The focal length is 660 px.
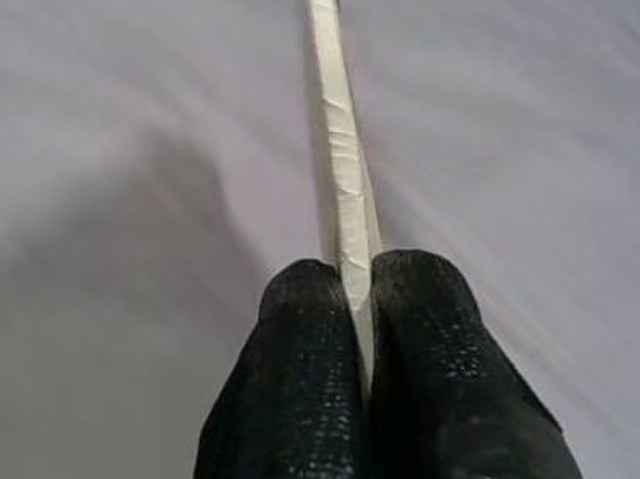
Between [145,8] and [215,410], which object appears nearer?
[215,410]

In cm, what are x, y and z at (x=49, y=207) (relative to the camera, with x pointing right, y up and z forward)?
(-12.3, 1.5, 29.5)

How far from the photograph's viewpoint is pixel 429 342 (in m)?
0.069

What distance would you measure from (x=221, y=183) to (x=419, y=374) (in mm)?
278

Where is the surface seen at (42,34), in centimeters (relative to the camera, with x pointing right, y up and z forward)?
(-16.0, 11.8, 37.0)

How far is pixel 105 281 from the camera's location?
0.915 feet

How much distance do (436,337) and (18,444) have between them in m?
0.207

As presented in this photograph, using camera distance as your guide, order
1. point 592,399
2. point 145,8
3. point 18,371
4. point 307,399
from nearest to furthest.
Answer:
point 307,399, point 18,371, point 592,399, point 145,8

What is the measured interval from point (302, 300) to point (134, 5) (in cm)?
38.7

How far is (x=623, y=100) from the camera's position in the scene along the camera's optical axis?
19.35 inches

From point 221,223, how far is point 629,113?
33.3cm

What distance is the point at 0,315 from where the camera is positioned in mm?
256

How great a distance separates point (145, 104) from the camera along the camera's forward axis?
356 mm

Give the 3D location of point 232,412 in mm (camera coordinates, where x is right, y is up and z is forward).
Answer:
(-9, -18, 67)

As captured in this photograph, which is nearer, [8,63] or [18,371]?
[18,371]

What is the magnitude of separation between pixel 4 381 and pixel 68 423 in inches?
1.17

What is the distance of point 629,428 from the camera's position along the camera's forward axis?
300 millimetres

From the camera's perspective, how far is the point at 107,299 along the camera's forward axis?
0.274 m

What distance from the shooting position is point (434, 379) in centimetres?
6.5

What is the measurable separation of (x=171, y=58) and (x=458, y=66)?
0.205m

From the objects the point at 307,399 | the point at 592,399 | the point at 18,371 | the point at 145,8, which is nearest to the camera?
the point at 307,399

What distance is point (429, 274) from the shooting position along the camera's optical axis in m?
0.080

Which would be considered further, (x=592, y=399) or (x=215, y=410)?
(x=592, y=399)
